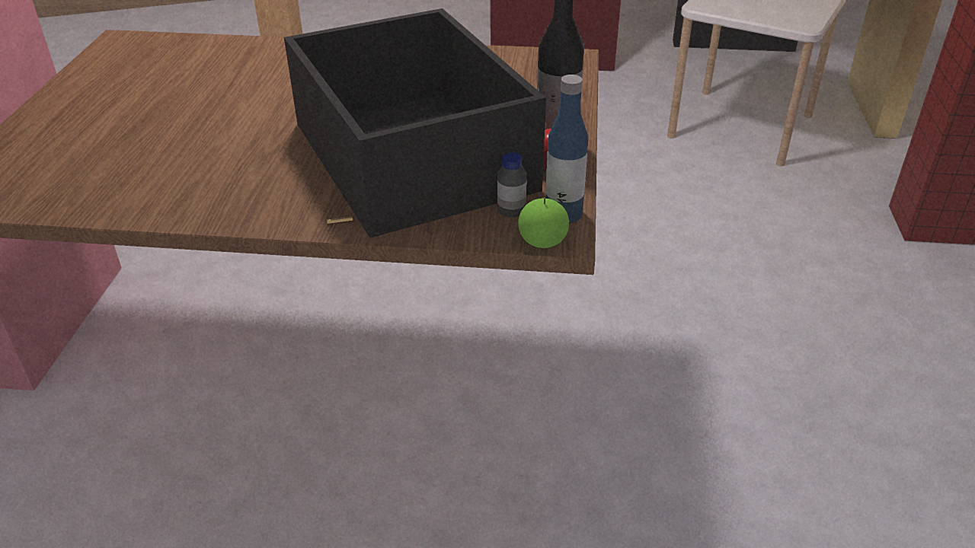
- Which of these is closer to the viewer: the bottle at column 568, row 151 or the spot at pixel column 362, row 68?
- The bottle at column 568, row 151.
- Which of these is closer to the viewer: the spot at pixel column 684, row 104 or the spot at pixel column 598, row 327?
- The spot at pixel column 598, row 327.
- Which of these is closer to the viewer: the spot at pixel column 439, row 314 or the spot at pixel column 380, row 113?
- The spot at pixel column 380, row 113.
